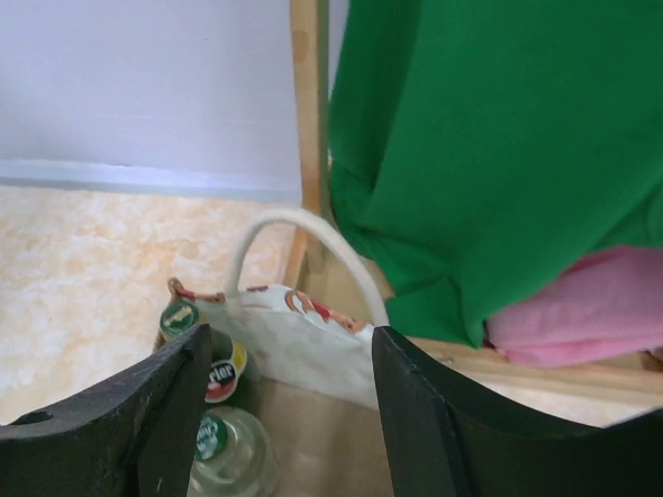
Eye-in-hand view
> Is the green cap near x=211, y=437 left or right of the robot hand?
Left.
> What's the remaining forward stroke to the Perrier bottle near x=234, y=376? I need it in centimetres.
About 7.2 cm.
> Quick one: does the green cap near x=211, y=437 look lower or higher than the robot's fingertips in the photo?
Lower.
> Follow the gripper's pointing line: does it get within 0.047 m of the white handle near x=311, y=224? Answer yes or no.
Yes.
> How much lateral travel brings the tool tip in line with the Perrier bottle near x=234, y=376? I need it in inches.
Left: 1.9 in.
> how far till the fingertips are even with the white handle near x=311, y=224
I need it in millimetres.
About 86 mm.
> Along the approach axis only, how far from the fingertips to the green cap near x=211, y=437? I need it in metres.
About 0.011 m.
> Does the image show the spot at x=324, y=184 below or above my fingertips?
Above.
